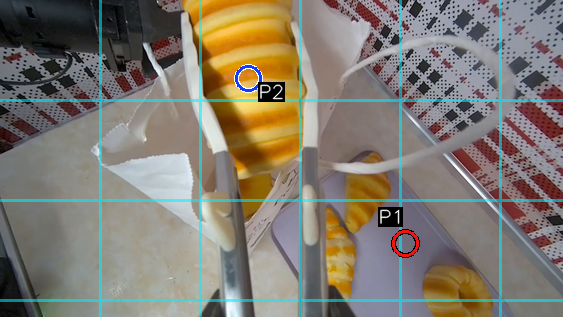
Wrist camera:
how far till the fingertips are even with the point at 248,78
about 5.1 centimetres

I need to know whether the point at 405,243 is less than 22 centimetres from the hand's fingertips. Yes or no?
no

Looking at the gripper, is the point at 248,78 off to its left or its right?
left

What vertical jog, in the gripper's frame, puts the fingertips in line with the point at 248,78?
7.7 centimetres up

